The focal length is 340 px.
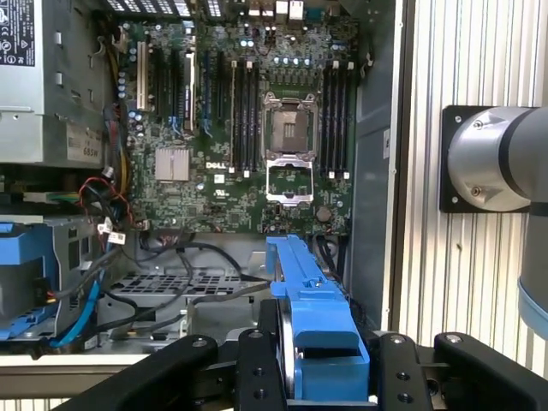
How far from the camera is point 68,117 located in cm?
34.8

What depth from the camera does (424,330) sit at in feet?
1.743

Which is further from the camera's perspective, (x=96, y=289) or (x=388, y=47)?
(x=96, y=289)

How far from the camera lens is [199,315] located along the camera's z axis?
39.1cm

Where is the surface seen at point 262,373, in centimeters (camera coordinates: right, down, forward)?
(-0.3, 4.4, 9.0)

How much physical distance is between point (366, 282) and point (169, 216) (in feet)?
0.903

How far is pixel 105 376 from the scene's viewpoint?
1.056ft

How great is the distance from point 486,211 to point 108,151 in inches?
21.88

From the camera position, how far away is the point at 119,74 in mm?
444

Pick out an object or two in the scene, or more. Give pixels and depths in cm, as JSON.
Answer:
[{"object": "motherboard", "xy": [232, 128], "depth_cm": 45.7}]

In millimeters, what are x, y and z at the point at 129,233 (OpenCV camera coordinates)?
(-198, 32, 466)

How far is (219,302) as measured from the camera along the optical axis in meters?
0.378

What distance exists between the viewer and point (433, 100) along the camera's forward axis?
50.9 centimetres

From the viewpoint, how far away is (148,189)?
0.465 m

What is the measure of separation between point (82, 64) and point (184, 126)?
12.7cm

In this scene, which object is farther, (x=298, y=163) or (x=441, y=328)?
(x=441, y=328)

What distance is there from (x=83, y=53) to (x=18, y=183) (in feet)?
0.521

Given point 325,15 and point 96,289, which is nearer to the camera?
point 96,289
